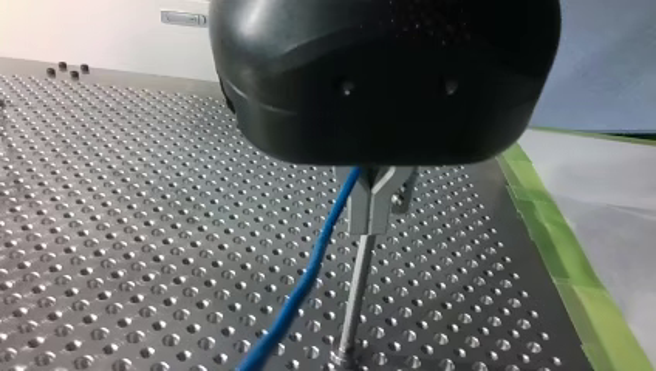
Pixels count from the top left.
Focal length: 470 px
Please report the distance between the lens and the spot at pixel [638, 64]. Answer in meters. 0.814 meters
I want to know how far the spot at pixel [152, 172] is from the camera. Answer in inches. 16.8 inches
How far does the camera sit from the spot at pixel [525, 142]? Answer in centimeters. 61.2 centimeters
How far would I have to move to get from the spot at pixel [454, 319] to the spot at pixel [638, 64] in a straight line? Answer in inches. 29.3 inches
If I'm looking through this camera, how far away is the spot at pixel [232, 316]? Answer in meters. 0.290 meters
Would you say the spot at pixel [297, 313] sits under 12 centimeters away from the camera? no
